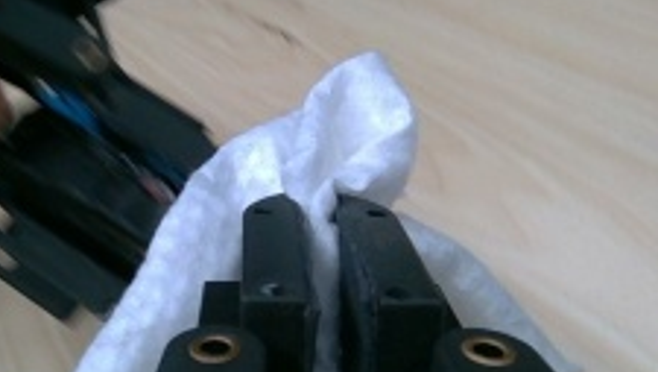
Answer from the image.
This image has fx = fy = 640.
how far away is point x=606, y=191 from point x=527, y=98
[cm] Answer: approx 6.0 cm
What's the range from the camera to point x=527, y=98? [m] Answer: Roughly 0.275 m from the viewpoint.
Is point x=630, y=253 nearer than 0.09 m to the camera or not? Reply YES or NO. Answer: NO
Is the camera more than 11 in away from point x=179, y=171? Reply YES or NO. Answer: NO
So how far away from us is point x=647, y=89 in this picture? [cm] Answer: Roughly 26.0 cm.
